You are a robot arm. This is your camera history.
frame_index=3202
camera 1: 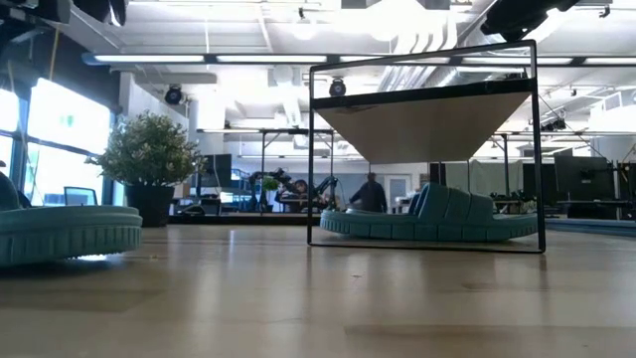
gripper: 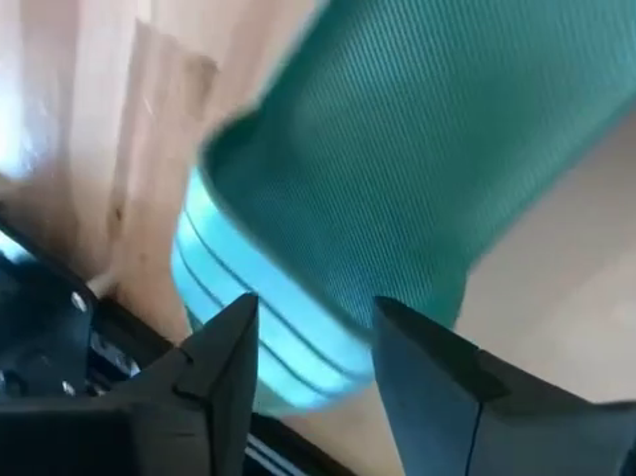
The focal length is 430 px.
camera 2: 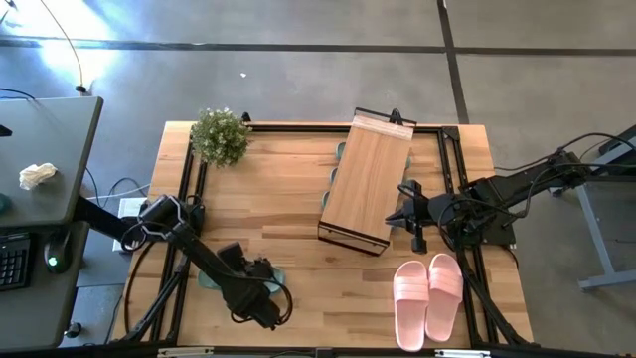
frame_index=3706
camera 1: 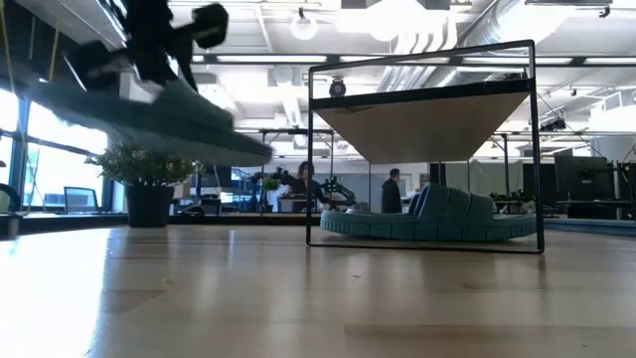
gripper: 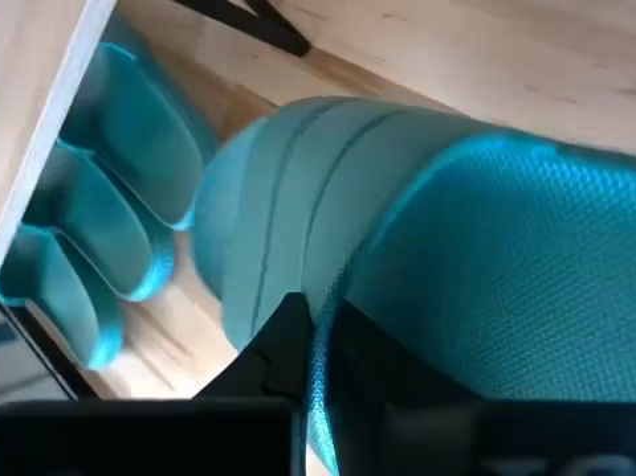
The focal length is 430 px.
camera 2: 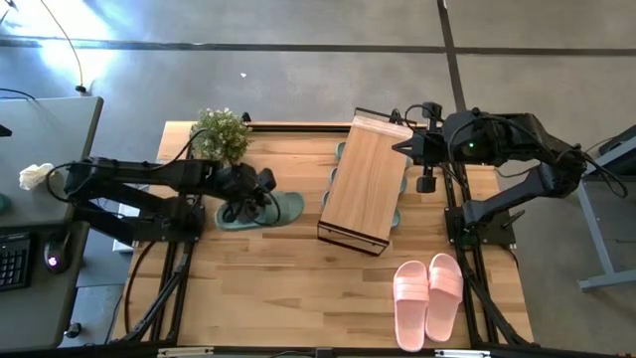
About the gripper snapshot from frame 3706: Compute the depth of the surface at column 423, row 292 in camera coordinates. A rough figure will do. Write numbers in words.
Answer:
twelve centimetres
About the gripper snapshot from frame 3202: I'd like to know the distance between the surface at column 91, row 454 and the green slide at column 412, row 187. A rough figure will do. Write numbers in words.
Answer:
twelve centimetres
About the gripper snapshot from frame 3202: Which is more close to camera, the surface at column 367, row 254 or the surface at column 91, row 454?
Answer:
the surface at column 91, row 454
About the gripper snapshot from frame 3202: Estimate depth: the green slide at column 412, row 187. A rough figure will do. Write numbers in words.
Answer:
fourteen centimetres
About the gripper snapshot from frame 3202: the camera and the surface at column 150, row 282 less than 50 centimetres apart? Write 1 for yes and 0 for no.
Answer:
1
